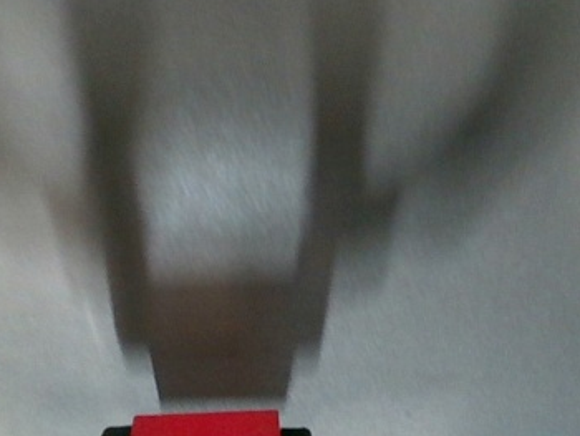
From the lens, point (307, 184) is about 13.5 cm away.
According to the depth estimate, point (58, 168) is 13.0 cm from the camera.
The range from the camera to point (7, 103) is 12.1 cm.
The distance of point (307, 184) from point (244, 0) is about 4.0 cm.
